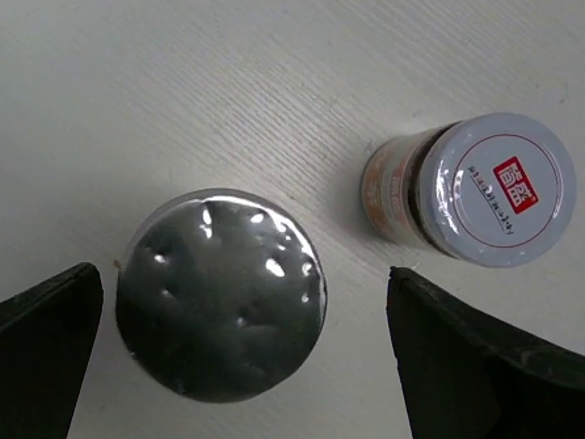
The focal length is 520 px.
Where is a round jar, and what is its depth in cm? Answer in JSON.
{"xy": [478, 190], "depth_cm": 19.5}
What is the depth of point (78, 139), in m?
0.270
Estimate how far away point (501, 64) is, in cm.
29.1
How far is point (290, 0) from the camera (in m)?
0.277
